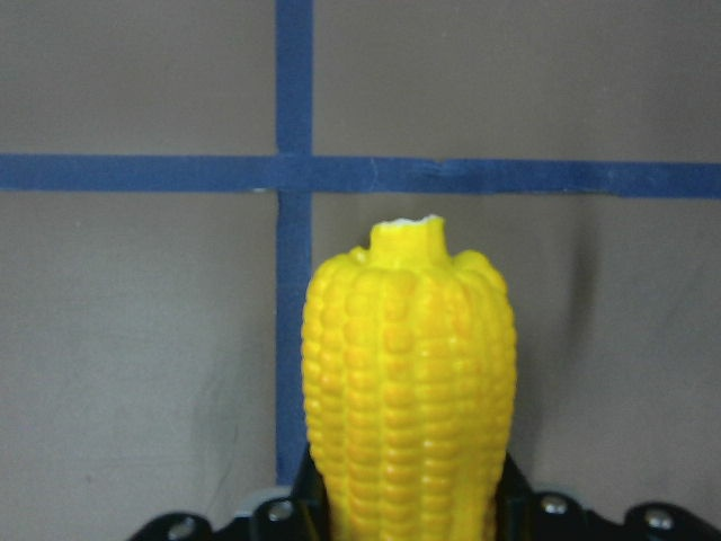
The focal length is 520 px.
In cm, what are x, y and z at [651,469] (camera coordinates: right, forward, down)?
(8.9, 16.2, 6.2)

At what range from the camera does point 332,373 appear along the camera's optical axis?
0.366 ft

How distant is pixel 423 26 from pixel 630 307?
0.326ft

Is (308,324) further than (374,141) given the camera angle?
No

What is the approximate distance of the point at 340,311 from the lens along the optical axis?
11.1cm

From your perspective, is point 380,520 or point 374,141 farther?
point 374,141

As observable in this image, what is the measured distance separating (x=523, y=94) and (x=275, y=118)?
68 mm

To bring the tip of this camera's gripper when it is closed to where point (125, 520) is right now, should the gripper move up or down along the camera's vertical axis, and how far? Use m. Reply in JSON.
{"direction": "down", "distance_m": 0.020}

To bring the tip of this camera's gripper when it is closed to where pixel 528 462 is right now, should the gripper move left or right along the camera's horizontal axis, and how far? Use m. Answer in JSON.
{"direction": "right", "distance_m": 0.039}

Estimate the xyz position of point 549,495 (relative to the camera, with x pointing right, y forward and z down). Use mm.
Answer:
(41, 114, 49)

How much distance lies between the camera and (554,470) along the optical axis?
0.16m

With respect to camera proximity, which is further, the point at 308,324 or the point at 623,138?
the point at 623,138

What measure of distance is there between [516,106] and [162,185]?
10.1 centimetres

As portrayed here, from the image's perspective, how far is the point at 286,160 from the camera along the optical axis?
0.479 feet

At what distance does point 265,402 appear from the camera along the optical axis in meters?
0.16

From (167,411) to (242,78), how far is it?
9.9 cm

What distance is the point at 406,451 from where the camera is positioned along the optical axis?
4.27 inches

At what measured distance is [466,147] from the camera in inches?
5.75

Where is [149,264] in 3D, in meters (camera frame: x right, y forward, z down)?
(-0.061, 0.151, -0.002)

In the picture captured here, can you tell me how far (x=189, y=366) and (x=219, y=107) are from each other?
0.07 m

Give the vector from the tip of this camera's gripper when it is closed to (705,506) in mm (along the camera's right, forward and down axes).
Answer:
(96, 4, 17)

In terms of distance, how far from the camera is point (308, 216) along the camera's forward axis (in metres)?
0.15

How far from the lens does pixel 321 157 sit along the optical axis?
14.6cm

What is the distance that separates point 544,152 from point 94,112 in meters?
0.12

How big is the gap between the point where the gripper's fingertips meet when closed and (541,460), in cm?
4.3
